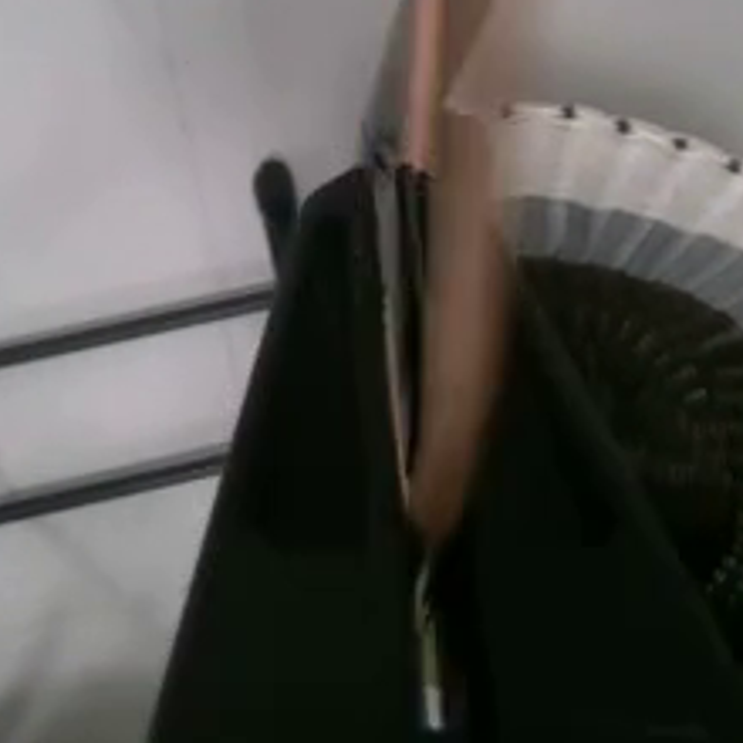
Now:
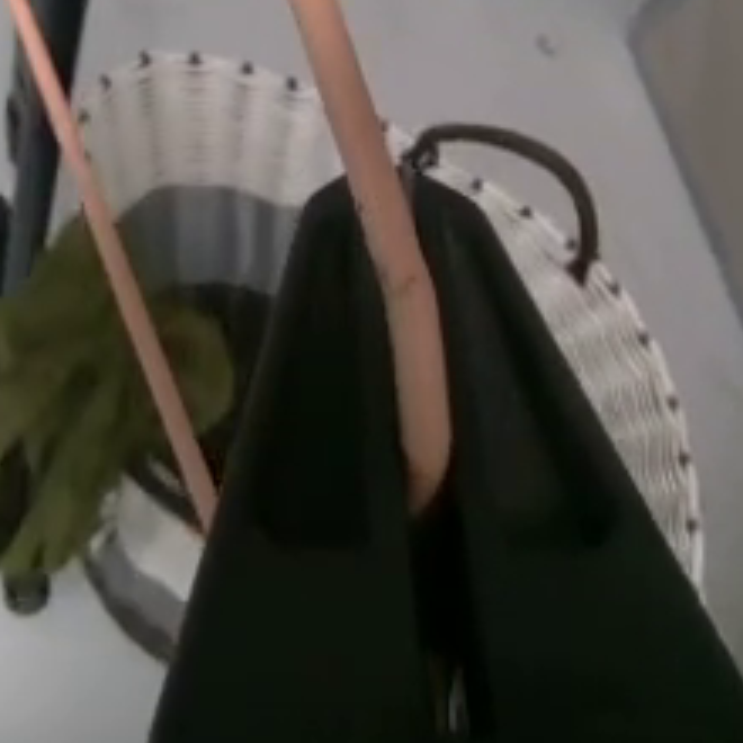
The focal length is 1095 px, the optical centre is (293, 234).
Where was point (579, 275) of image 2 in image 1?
out of view
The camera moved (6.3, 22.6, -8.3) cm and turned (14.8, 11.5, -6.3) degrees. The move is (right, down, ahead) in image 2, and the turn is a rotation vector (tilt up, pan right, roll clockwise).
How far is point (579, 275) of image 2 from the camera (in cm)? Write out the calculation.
Same point in image 1: out of view, so can't triangulate
Depth ≈ 74.3 cm
